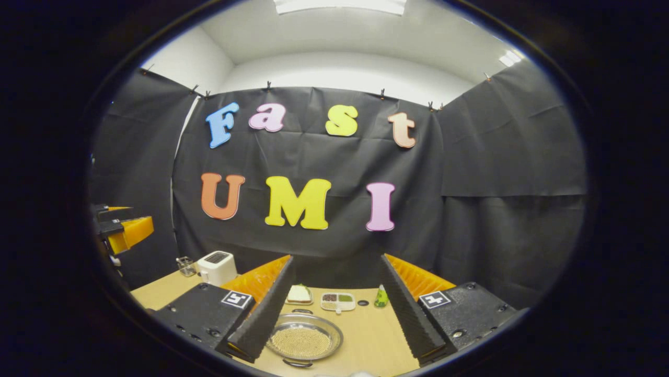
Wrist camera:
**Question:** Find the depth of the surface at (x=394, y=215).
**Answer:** roughly 37.5 inches

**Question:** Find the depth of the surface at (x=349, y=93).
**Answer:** roughly 39.9 inches

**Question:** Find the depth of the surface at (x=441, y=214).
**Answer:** roughly 38.0 inches

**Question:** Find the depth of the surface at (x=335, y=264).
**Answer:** roughly 35.6 inches

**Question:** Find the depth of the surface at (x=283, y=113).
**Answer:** roughly 37.8 inches

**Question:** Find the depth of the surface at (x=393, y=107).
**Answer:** roughly 40.6 inches

